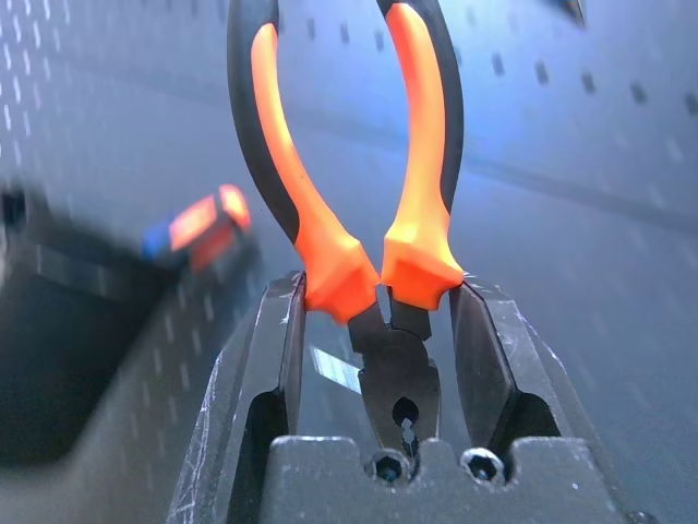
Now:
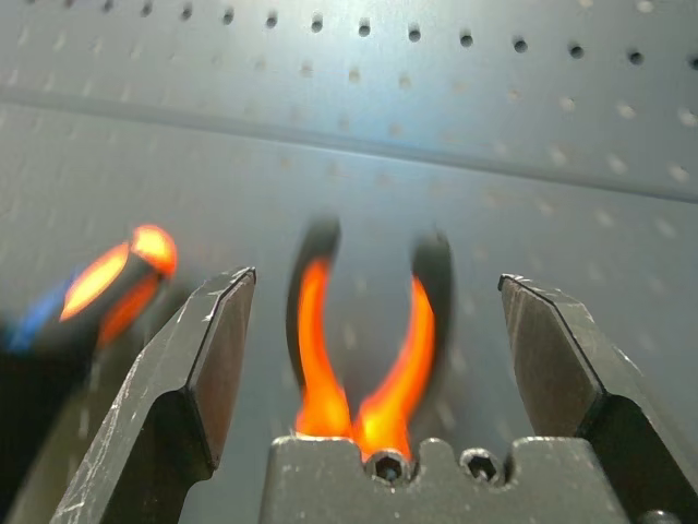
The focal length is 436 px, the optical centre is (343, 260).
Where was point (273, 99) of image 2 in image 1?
[336, 94]
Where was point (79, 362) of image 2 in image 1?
[175, 280]
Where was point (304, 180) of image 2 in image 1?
[353, 163]
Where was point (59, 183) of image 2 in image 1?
[167, 147]
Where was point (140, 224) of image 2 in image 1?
[222, 183]
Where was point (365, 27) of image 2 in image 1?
hidden
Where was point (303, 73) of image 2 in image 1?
[363, 74]
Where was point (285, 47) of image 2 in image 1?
[351, 51]
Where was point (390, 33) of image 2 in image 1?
hidden
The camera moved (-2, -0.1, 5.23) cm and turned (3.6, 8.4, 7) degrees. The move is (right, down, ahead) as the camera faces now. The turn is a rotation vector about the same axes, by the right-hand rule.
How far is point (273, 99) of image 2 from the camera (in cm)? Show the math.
Same point in image 1: (336, 94)
Lens distortion: small
Corrected for the turn = (336, 94) rotated by (-3.6, -8.4, -7) degrees = (254, 128)
Shift in y = 128 - 99 = 29 px
Pixels from centre = 128 - 260 = -132 px
Depth = (focal length * move down - pixels from centre * move ahead) / shift = (436 * (-0.1) - (-132) * 5.23) / 29 = (-43.6 - (-690.36)) / 29 = 646.76 / 29 = 22.3 cm
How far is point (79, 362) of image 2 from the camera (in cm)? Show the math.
Same point in image 1: (175, 280)
Lens distortion: small
Corrected for the turn = (175, 280) rotated by (-3.6, -8.4, -7) degrees = (101, 336)
Shift in y = 336 - 362 = -26 px
Pixels from centre = 336 - 260 = 76 px
Depth = (focal length * move down - pixels from centre * move ahead) / shift = (436 * (-0.1) - 76 * 5.23) / (-26) = (-43.6 - 397.48) / (-26) = -441.08 / (-26) = 17.0 cm
